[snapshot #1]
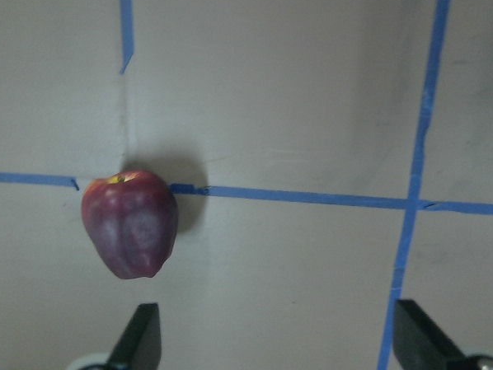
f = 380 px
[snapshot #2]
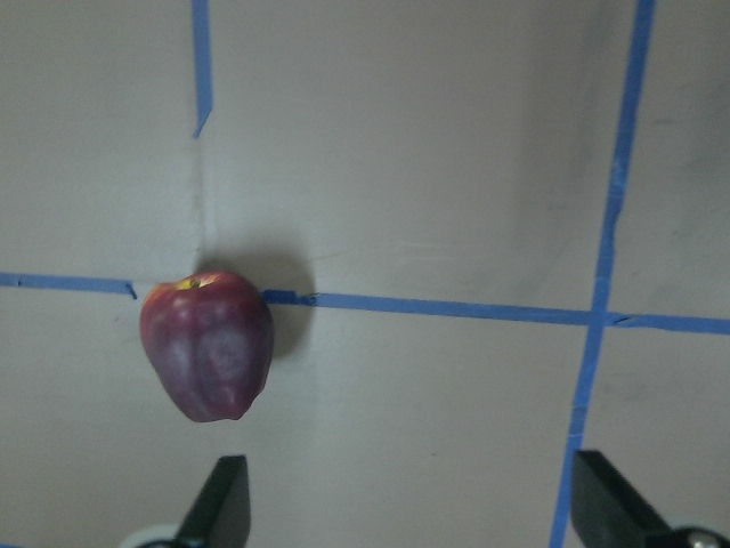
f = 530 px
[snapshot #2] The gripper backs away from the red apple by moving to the right.
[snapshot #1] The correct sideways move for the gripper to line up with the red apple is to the left.
